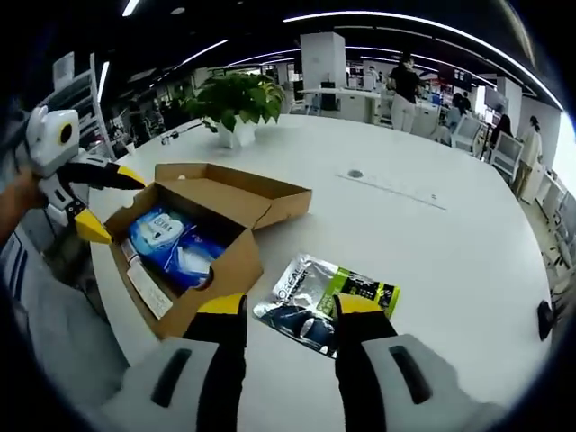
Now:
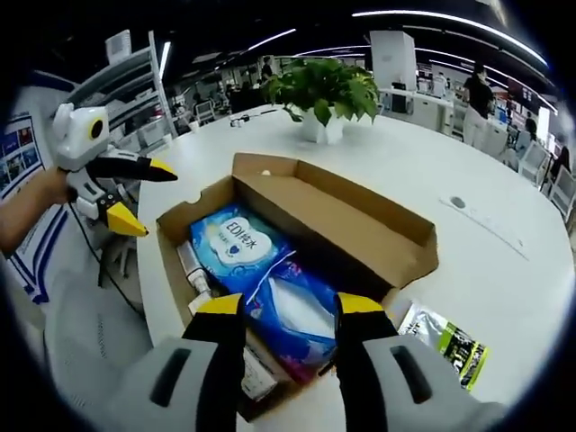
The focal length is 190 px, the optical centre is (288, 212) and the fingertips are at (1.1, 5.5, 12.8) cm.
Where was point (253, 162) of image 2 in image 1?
[170, 170]
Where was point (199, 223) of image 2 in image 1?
[135, 223]
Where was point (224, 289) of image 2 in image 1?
[152, 262]
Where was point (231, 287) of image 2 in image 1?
[155, 258]
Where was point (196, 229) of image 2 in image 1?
[133, 228]
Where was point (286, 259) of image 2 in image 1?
[190, 233]
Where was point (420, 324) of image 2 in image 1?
[308, 270]
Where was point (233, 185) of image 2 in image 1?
[157, 190]
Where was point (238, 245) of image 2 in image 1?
[160, 231]
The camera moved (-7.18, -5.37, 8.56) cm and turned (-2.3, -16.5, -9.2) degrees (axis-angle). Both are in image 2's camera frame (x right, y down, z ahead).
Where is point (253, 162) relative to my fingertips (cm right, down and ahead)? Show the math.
In image 1: (170, 170)
Lens distortion: too large to triangulate
Estimated depth: about 33.2 cm
Right of the camera: about -6.4 cm
Down from the camera: about -9.1 cm
Offset = (right, down, depth) - fingertips = (-6.4, -9.1, 33.2) - (1.1, 5.5, 12.8) = (-7.5, -14.6, 20.4) cm
Is that point where the fingertips would close? no
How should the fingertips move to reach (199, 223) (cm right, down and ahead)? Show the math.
In image 1: (135, 223)
Lens distortion: too large to triangulate
Estimated depth: about 29.5 cm
Right of the camera: about -15.1 cm
Down from the camera: about 1.8 cm
Offset = (right, down, depth) - fingertips = (-15.1, 1.8, 29.5) - (1.1, 5.5, 12.8) = (-16.2, -3.7, 16.7) cm
Is that point where the fingertips would close? no
